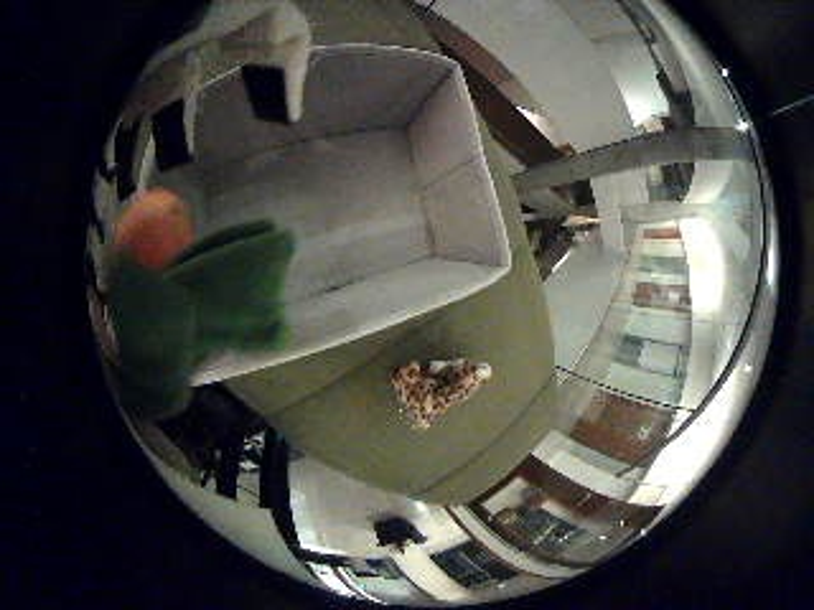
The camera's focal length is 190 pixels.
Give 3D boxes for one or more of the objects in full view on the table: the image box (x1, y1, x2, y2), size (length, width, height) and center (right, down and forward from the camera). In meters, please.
spotted giraffe plush toy: [392, 358, 491, 430], [0.159, 0.110, 0.111], [0.049, 0.121, 0.330] m

